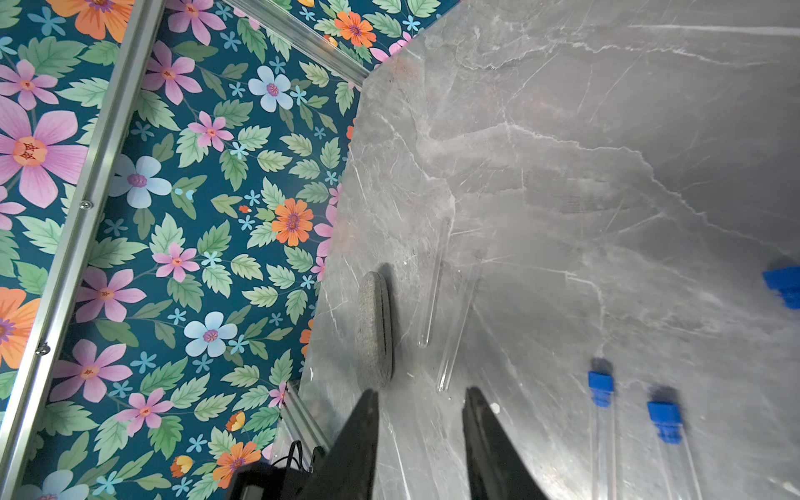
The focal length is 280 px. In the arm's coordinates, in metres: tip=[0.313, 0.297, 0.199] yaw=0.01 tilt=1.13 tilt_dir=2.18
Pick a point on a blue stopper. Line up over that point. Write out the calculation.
Blue stopper: at (665, 412)
Going straight down, the gripper lands at: (602, 384)
Gap right in the picture ≈ 0.032 m
Gap up in the picture ≈ -0.014 m
Picture right, in the arm's axes = (cos(yaw), sin(yaw)) = (cos(0.01), sin(0.01)) = (1.000, 0.010)
Picture up, in the arm's axes = (-sin(yaw), cos(yaw)) = (-0.010, 1.000)
Move = gap right · picture right + gap up · picture up = 0.032 · (1.000, 0.010) + (-0.014) · (-0.010, 1.000) = (0.032, -0.014) m
Goal = tip + move = (0.313, 0.297) + (0.032, -0.014) = (0.345, 0.283) m
Distance to move = √(0.032² + (-0.014)²) = 0.035 m
Lined up before the move (within 0.02 m)? 0.035 ≥ 0.02, so no
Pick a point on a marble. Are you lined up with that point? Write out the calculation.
Marble: at (593, 127)
Going straight down, the gripper lands at: (602, 384)
Gap right in the picture ≈ 0.034 m (as if seen from straight overhead; perspective puts the point's pixel left of the landing spot)
Gap up in the picture ≈ 0.199 m
Picture right, in the arm's axes = (cos(yaw), sin(yaw)) = (cos(0.01), sin(0.01)) = (1.000, 0.010)
Picture up, in the arm's axes = (-sin(yaw), cos(yaw)) = (-0.010, 1.000)
Move = gap right · picture right + gap up · picture up = 0.034 · (1.000, 0.010) + 0.199 · (-0.010, 1.000) = (0.032, 0.199) m
Goal = tip + move = (0.313, 0.297) + (0.032, 0.199) = (0.345, 0.496) m
Distance to move = √(0.032² + 0.199²) = 0.202 m
Lined up (within 0.02 m)? 0.202 ≥ 0.02, so no
